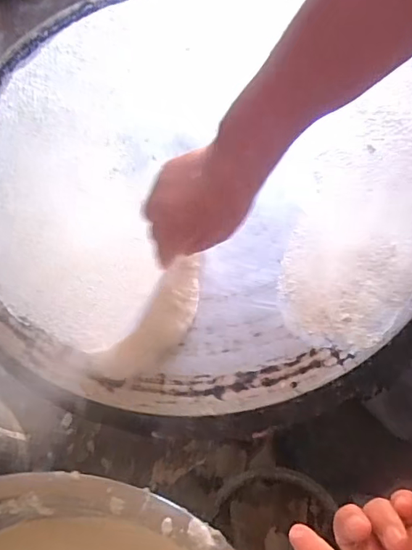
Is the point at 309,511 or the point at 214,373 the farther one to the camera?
the point at 309,511

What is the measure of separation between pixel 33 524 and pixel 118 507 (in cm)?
15.0

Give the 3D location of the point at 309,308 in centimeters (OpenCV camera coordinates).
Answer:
(11.1, 3.6, 50.7)

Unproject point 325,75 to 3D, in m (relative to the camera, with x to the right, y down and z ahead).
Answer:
(0.082, -0.135, 0.322)

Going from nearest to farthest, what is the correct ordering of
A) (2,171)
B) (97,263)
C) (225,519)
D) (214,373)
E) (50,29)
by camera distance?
(214,373), (97,263), (2,171), (50,29), (225,519)

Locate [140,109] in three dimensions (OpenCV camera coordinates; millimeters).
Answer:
(-81, -210, 632)

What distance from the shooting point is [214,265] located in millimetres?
532

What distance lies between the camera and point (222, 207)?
1.261 ft

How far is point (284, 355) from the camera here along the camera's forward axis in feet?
1.62

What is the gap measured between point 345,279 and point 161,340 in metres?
0.21

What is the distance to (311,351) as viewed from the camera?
49.4cm

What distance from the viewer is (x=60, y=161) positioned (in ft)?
2.01

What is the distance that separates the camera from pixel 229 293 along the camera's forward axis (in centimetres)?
52.3

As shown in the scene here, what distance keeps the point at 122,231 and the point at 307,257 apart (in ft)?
0.69

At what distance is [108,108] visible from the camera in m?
0.64

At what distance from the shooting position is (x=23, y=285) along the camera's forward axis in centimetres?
55.7

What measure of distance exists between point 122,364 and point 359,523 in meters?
0.28

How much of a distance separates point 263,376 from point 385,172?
28.6 centimetres

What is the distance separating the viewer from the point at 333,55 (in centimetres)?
31.0

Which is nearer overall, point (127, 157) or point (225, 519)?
point (127, 157)

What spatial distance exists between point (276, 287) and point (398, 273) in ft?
0.44

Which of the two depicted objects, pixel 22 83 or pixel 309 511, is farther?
pixel 309 511

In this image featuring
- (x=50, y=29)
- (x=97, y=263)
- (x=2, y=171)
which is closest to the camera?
(x=97, y=263)
